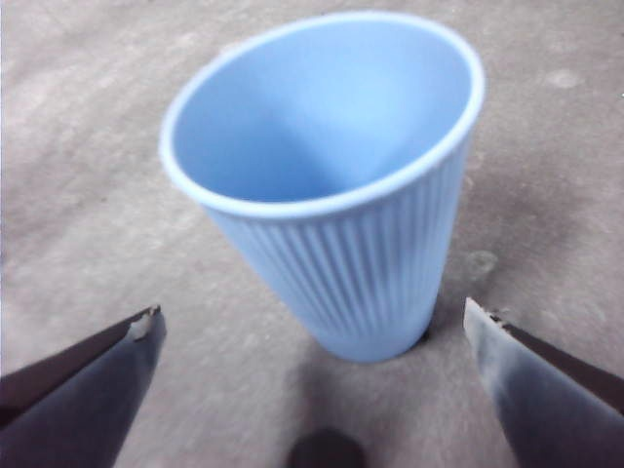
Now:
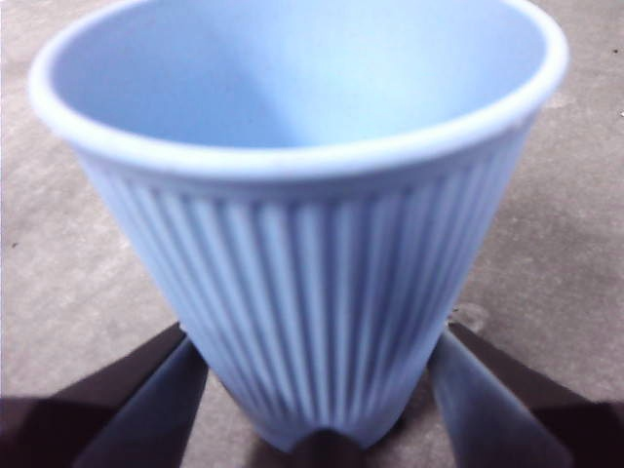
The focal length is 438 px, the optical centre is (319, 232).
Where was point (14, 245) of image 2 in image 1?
[102, 200]
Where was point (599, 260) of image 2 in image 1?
[589, 218]
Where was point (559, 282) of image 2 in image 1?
[554, 234]
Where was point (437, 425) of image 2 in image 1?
[454, 338]
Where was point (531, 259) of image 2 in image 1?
[535, 217]
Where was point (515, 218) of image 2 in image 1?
[523, 184]
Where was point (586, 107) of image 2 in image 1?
[593, 88]
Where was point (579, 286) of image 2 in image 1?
[571, 237]
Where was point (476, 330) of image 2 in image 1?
[486, 270]
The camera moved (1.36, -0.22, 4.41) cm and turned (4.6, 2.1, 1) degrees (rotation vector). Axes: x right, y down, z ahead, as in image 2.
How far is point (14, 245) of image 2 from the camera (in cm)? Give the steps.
Same point in image 1: (102, 200)
Lens distortion: small
Without the rotation = (102, 200) rotated by (-4.6, -2.1, -1) degrees = (82, 239)
Parallax in x = 82 − 14 = 68 px
Pixels from centre = 82 − 319 = -237 px
Depth = (focal length × move right − pixels from centre × move ahead) ÷ parallax = (438 × 1.36 − (-237) × 4.41) ÷ 68 = (595.68 − (-1045.17)) ÷ 68 = 1640.85 ÷ 68 = 24.1 cm
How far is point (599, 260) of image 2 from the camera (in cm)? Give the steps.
Same point in image 1: (589, 218)
Lens distortion: small
Without the rotation = (589, 218) rotated by (-4.6, -2.1, -1) degrees = (567, 249)
Parallax in x = 567 − 599 = -32 px
Pixels from centre = 567 − 319 = 248 px
Depth = (focal length × move right − pixels from centre × move ahead) ÷ parallax = (438 × 1.36 − 248 × 4.41) ÷ (-32) = (595.68 − 1093.68) ÷ (-32) = -498 ÷ (-32) = 15.6 cm
